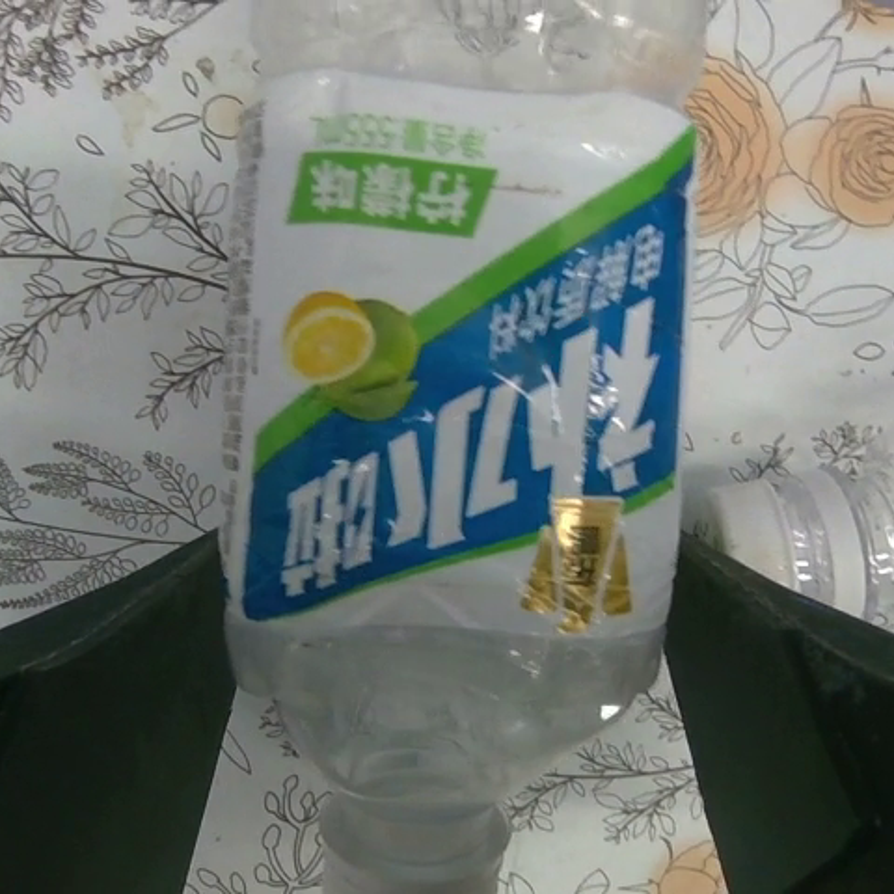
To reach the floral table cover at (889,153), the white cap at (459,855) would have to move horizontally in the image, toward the right.
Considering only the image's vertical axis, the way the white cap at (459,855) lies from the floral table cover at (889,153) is down.
